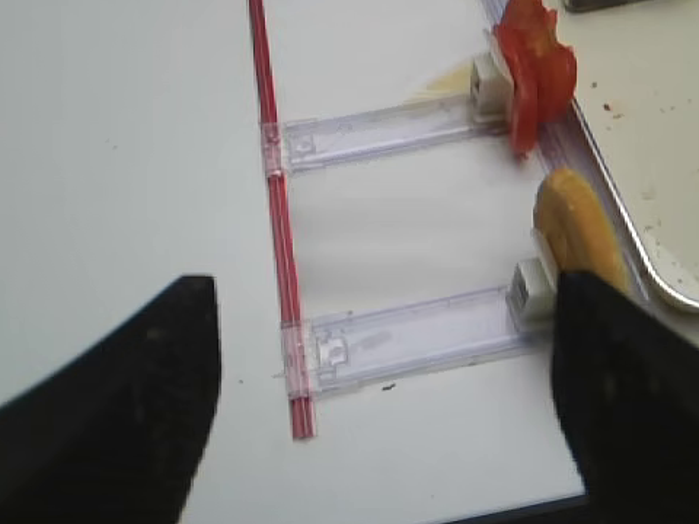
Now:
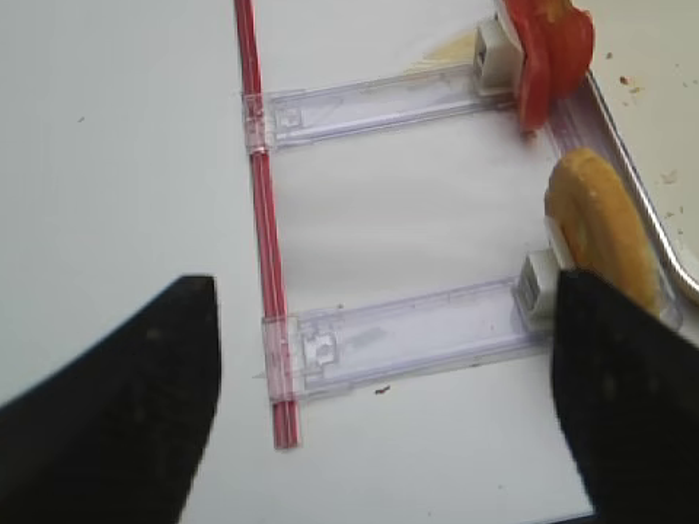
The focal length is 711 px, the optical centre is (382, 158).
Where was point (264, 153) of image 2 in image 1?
[280, 176]
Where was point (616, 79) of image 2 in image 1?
[600, 106]
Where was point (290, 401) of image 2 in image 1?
[306, 397]
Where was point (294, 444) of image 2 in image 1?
[310, 436]
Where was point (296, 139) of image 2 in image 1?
[309, 163]
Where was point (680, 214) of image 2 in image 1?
[658, 227]
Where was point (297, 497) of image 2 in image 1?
[313, 482]
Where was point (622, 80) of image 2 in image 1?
[606, 107]
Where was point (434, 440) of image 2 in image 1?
[436, 431]
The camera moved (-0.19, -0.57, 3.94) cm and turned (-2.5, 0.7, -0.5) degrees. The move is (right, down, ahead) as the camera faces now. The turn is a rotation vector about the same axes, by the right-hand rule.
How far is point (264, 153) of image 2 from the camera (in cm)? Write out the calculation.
In image 1: (280, 176)
Lens distortion: small
Without the rotation = (280, 176) rotated by (2.5, -0.7, 0.5) degrees = (271, 144)
Parallax in y = 144 - 153 = -9 px, too small to triangulate
Depth by eye ≈ 39.4 cm
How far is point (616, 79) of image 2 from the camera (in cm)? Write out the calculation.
In image 1: (600, 106)
Lens distortion: small
Without the rotation = (600, 106) rotated by (2.5, -0.7, 0.5) degrees = (592, 77)
Parallax in x = 592 - 616 = -24 px
Pixels from centre = 592 - 382 = 210 px
Depth = (focal length * move right - pixels from centre * move ahead) / parallax = (711 * (-0.19) - 210 * 3.94) / (-24) = (-135.09 - 827.4) / (-24) = -962.49 / (-24) = 40.1 cm
